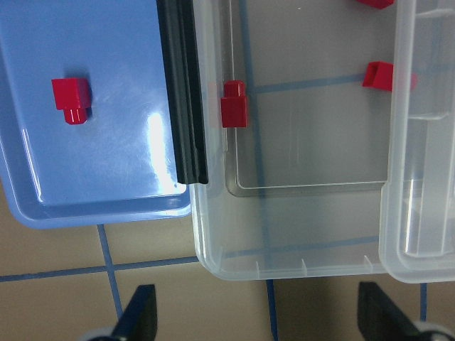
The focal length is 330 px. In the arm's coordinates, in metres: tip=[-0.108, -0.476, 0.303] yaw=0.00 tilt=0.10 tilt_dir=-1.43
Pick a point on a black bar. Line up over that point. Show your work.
Black bar: pixel (175, 14)
Where the gripper would land: (236, 166)
Offset right in the image ≈ -0.047 m
Offset up in the image ≈ 0.153 m
Image right, in the arm's axes = (cos(yaw), sin(yaw)) = (cos(0.00), sin(0.00)) = (1.000, 0.000)
Image up, in the arm's axes = (-sin(yaw), cos(yaw)) = (0.000, 1.000)
Move = offset right × image right + offset up × image up = -0.047 × (1.000, 0.000) + 0.153 × (0.000, 1.000) = (-0.047, 0.153) m
Target = tip + move = (-0.108, -0.476) + (-0.047, 0.153) = (-0.155, -0.323) m
Length of the move = √((-0.047)² + 0.153²) = 0.160 m
Lined up before the move (within 0.02 m)? 0.160 ≥ 0.02, so no
